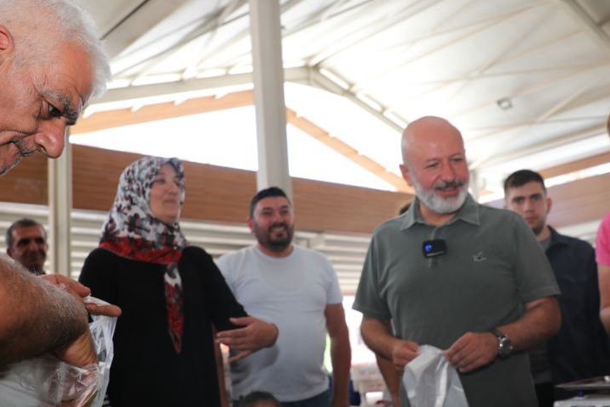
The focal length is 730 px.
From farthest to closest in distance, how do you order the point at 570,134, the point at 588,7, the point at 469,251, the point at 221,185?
the point at 570,134
the point at 588,7
the point at 221,185
the point at 469,251

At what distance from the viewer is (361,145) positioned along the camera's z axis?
51.6ft

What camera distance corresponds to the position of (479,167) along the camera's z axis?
16.2 m

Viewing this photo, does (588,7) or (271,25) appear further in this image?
(588,7)

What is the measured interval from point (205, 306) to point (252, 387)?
3.04 feet

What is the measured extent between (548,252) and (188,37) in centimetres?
672

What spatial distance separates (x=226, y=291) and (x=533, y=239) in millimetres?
1301

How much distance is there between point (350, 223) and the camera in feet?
34.9

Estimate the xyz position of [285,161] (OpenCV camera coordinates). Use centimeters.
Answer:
(-16, -35, 624)

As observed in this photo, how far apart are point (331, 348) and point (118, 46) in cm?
581

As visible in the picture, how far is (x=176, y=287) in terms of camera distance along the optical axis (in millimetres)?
3013

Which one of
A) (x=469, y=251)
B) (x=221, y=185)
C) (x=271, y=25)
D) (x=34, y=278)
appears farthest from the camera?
(x=221, y=185)

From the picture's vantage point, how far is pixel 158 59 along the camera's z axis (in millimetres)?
9938

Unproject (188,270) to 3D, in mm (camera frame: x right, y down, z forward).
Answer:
(-487, 283, 3106)

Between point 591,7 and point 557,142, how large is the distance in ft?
14.2

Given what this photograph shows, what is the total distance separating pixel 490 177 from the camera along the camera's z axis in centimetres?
1642

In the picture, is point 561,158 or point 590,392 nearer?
point 590,392

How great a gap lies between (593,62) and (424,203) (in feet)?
37.7

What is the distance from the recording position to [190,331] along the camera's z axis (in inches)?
118

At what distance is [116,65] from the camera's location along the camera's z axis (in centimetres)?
952

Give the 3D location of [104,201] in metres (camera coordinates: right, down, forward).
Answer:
(-2.20, -0.01, 8.25)

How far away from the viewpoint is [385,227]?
299 centimetres
